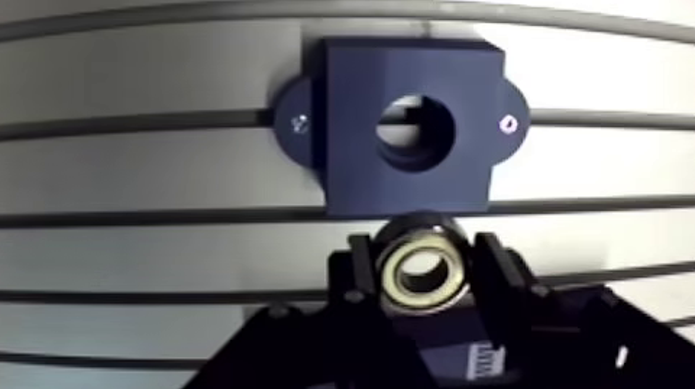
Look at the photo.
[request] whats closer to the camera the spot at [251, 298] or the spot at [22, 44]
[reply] the spot at [22, 44]
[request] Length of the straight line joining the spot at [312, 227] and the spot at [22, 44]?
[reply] 0.169 m
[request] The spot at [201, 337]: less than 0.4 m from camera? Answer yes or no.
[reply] yes
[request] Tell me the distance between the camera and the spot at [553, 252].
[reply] 0.300 m
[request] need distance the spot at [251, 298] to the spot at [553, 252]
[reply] 0.171 m
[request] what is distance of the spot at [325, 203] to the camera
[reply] 0.271 m
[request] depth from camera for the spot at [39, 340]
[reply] 0.293 m
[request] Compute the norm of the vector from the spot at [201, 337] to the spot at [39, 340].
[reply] 0.105 m
